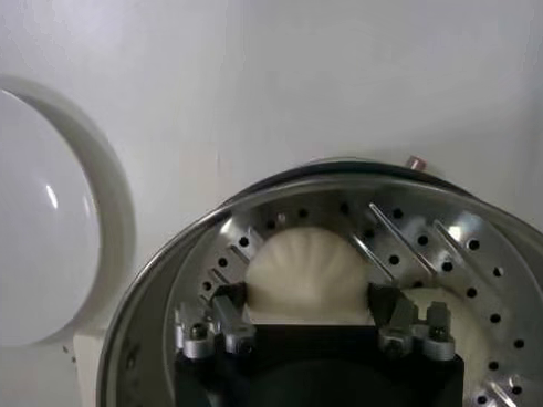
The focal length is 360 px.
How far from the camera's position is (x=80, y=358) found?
18.84 inches

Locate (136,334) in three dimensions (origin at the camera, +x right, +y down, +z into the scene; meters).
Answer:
(-0.085, 0.083, 0.232)

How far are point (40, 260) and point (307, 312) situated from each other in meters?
0.39

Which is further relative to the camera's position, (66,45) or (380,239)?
(66,45)

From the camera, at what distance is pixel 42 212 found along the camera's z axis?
0.44 meters

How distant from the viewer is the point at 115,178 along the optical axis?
1.387ft

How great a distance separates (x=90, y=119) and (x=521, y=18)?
1.485ft

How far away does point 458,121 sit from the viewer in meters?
0.35

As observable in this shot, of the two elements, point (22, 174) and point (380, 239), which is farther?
point (22, 174)

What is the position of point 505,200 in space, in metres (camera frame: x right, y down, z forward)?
(0.239, -0.003, 0.355)

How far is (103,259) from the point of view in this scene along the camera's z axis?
0.44m

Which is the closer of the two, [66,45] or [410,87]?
[410,87]

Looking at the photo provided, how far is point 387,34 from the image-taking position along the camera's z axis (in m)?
0.35

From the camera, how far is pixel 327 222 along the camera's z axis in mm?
258

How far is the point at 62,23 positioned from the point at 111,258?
0.869ft

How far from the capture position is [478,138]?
0.35 m

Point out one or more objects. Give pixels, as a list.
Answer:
- baozi [305, 274]

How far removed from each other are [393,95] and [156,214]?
0.944ft
